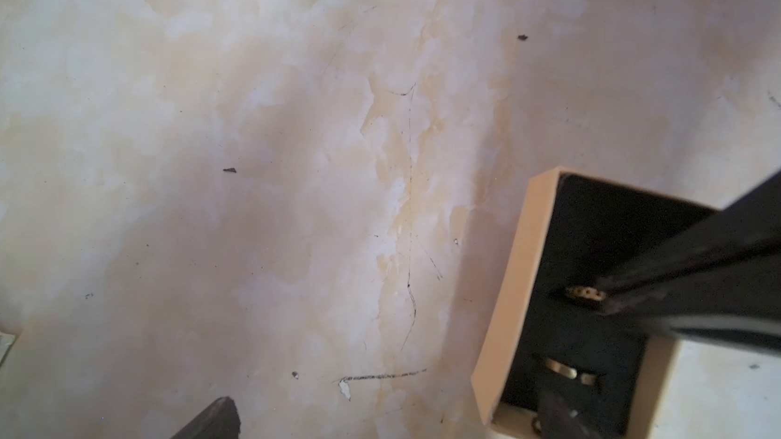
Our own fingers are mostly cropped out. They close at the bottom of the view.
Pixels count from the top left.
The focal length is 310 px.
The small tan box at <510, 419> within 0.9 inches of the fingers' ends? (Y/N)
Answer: N
